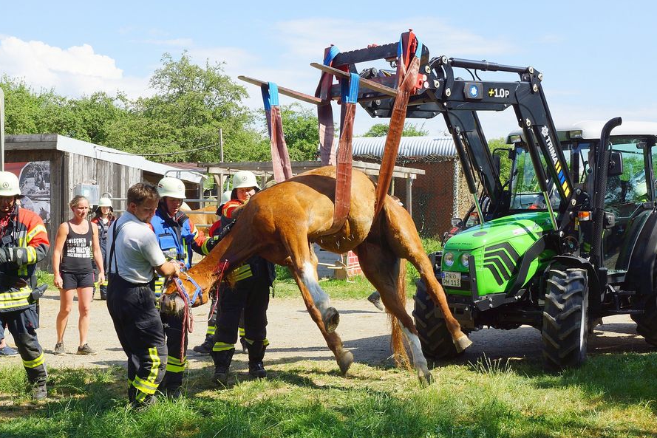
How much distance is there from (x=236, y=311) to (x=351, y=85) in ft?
7.73

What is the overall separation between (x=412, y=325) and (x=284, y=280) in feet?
29.6

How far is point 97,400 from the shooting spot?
18.9 ft

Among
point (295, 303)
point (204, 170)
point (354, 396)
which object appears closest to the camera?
point (354, 396)

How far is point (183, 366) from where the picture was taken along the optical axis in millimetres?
5850

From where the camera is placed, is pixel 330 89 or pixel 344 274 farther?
pixel 344 274

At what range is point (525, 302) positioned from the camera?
7.15 m

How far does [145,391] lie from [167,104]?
136 feet

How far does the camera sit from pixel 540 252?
23.2ft

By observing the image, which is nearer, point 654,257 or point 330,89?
point 330,89

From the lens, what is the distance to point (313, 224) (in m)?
5.49

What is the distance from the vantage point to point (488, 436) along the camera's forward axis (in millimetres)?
4641

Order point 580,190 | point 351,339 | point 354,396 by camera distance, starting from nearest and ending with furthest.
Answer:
point 354,396 < point 580,190 < point 351,339

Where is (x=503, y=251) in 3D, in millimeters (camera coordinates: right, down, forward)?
(1692, 314, 6858)

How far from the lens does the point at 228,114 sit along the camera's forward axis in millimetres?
45981

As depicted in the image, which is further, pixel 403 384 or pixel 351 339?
pixel 351 339

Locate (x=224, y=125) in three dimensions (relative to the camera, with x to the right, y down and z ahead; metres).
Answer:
(-6.43, -5.75, 44.16)

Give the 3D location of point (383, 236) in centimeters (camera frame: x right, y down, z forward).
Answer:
(50, 16, 645)

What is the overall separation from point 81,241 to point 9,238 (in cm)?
258

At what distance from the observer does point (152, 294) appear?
17.6 ft

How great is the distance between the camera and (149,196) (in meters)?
5.29

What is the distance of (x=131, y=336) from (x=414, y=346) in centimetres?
248

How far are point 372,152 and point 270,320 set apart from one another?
42.4ft
